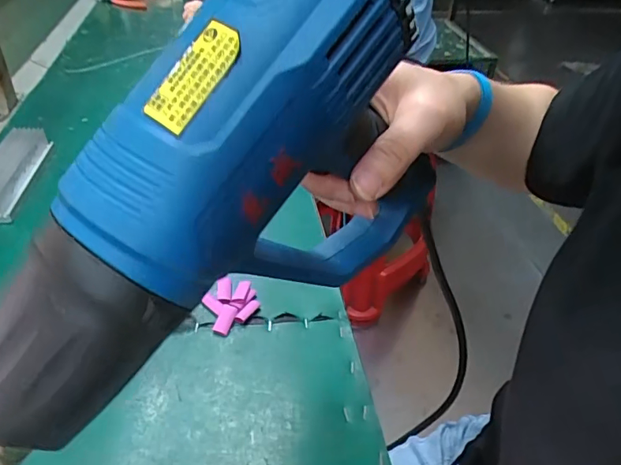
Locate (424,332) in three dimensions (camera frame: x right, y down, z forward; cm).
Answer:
(32.2, 28.4, 138.3)

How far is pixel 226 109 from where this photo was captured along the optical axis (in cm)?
16.4

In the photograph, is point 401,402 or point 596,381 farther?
point 401,402

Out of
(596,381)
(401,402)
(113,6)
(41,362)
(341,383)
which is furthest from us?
(401,402)

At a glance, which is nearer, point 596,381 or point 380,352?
point 596,381

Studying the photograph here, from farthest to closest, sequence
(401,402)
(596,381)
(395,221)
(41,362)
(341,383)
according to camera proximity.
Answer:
(401,402) > (341,383) > (395,221) > (596,381) > (41,362)

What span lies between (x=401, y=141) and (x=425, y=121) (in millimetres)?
17

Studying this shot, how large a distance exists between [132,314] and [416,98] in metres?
0.175

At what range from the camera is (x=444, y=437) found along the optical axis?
1.687 feet

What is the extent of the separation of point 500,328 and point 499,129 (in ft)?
4.138

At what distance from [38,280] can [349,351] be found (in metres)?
0.274

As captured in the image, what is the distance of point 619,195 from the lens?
0.254 meters

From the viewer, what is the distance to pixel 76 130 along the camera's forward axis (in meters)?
0.655

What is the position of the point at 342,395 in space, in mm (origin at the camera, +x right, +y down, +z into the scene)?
(23, 120, 359)

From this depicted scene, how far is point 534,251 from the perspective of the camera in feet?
4.808

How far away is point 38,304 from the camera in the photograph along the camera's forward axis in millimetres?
158

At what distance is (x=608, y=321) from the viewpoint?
229 mm

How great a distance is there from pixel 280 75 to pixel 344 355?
0.273m

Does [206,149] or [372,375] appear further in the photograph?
[372,375]

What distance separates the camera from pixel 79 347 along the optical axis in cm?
16.2

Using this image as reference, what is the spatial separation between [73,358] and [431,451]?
0.432 meters

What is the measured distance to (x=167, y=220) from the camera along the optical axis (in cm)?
16.1

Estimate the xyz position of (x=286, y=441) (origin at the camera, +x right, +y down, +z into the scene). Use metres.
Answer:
(-0.017, 0.141, 0.328)
